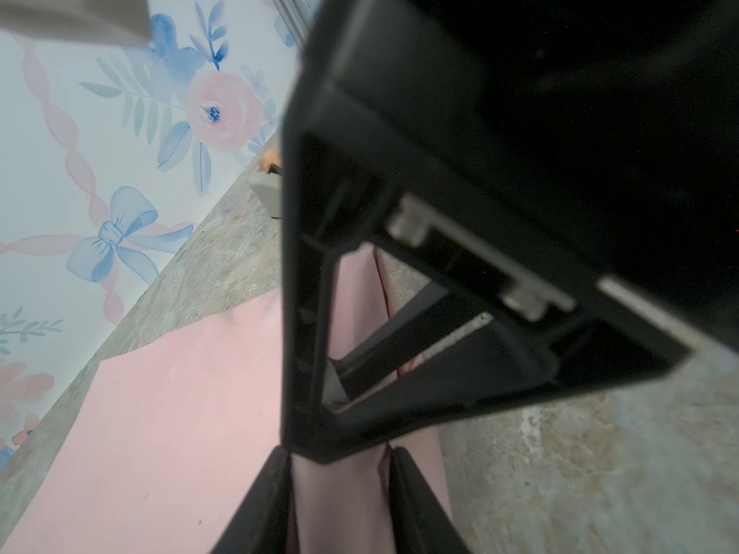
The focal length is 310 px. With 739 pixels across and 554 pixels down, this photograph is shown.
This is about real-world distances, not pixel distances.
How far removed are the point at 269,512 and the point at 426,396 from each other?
42mm

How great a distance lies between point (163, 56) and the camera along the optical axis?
47.4 cm

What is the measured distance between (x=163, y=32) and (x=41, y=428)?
0.558m

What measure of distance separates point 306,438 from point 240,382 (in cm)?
5.8

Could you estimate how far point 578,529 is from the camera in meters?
0.118

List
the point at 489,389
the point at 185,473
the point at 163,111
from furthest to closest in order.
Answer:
the point at 163,111 → the point at 185,473 → the point at 489,389

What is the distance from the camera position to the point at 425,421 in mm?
70

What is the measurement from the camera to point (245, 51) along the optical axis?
22.45 inches

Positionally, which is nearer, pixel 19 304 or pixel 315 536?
pixel 315 536

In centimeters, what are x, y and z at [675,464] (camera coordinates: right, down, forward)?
(10.7, 6.2, 11.9)

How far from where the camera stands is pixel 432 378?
0.070m

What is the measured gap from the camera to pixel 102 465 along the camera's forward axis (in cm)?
13.5

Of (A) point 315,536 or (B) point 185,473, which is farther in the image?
(B) point 185,473

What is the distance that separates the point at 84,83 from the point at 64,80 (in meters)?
0.022

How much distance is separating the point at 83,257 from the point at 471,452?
1.775 ft

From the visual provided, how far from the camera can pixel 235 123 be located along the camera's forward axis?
1.859 ft

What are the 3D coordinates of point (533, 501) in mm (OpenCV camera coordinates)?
(64, 83, 128)

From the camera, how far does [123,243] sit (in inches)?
17.72

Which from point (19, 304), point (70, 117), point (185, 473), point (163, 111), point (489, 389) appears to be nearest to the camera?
point (489, 389)

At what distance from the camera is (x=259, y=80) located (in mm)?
594

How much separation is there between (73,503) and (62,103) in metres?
0.493

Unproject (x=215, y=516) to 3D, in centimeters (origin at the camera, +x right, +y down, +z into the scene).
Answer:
(-5.1, 7.3, 9.7)

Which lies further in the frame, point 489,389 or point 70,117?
point 70,117
